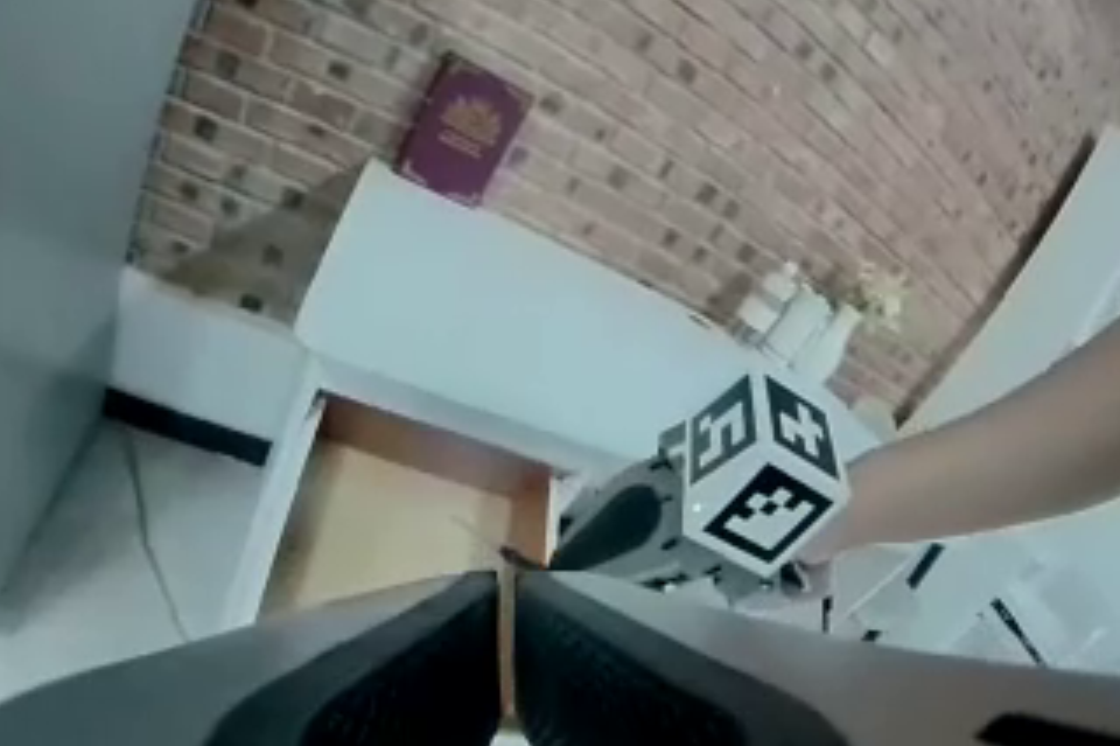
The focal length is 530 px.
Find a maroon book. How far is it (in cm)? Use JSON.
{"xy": [470, 117], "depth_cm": 83.8}
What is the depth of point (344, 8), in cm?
76.4
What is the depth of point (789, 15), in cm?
85.9
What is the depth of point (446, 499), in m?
0.628
